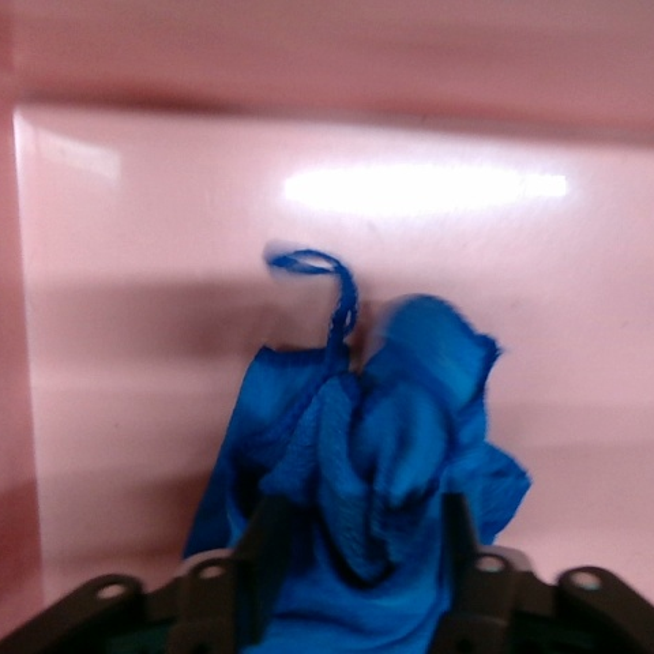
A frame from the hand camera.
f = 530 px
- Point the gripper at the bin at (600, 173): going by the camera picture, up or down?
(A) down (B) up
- (B)
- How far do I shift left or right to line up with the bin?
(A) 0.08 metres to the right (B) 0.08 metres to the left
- (A)
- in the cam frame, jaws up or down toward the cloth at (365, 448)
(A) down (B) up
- (B)
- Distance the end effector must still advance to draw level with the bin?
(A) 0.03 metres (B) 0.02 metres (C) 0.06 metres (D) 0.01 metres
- (A)
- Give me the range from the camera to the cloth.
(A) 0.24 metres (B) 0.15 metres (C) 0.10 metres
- (B)
